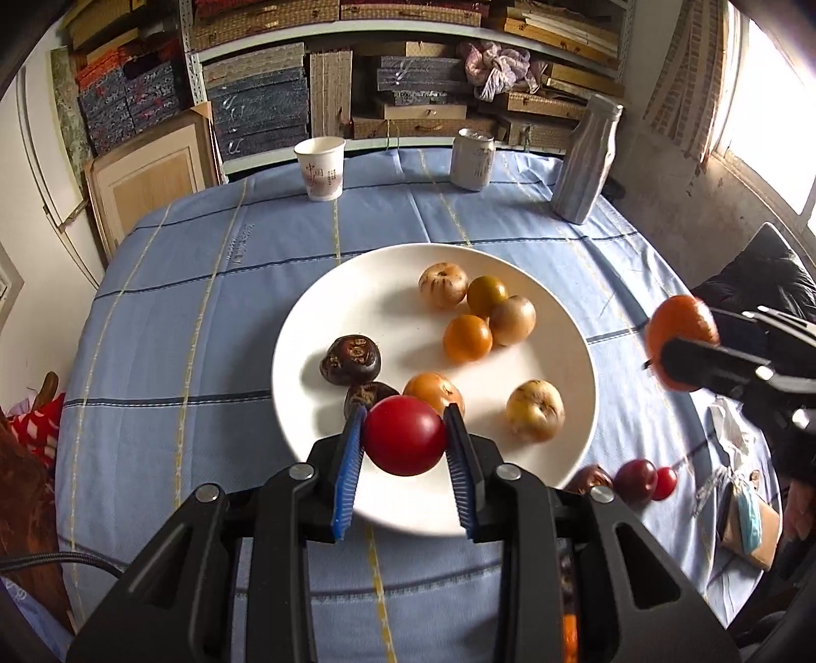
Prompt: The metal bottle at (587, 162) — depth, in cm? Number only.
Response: 34.3

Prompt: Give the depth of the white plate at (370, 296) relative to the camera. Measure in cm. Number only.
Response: 28.9

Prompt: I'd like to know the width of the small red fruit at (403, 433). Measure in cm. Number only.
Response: 3.0

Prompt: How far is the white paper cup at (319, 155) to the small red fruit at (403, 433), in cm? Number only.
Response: 38.2

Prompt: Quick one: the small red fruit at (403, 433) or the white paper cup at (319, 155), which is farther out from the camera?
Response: white paper cup

